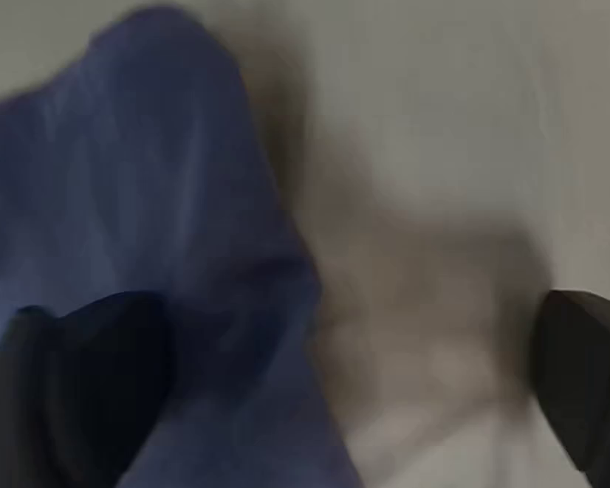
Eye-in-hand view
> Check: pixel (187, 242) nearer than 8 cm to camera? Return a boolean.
false
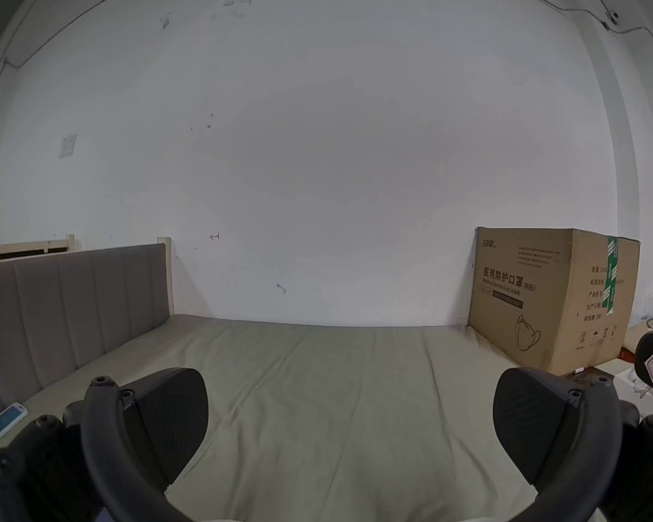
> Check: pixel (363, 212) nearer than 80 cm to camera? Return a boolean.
false
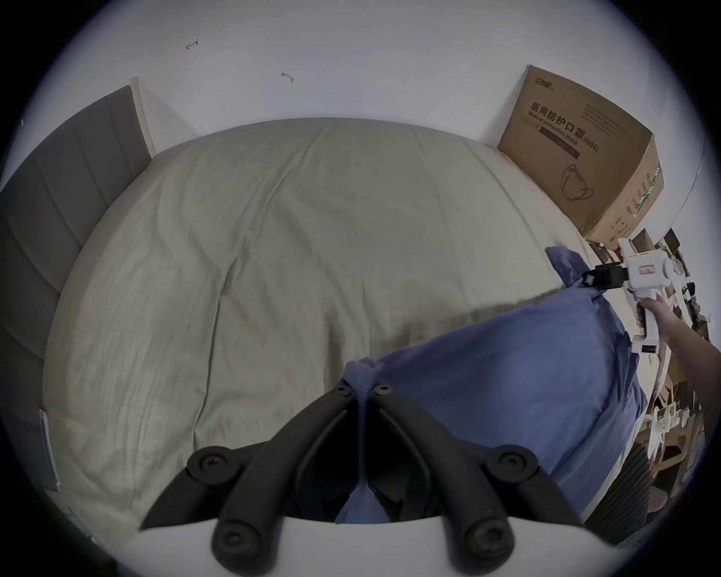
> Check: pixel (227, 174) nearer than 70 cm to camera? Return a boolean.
true
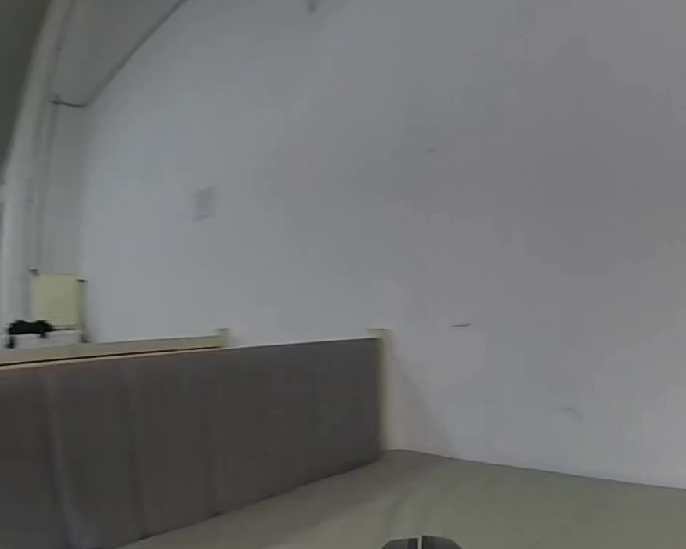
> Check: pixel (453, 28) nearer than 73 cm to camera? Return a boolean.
false
